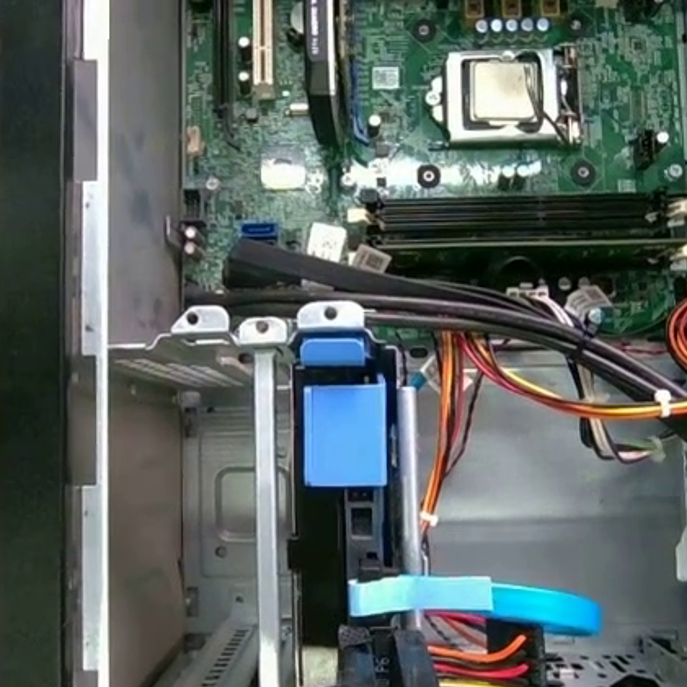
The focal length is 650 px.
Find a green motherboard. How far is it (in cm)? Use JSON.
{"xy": [255, 159], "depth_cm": 31.5}
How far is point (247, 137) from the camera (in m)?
0.32
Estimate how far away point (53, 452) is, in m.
0.15
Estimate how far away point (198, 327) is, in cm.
16.6
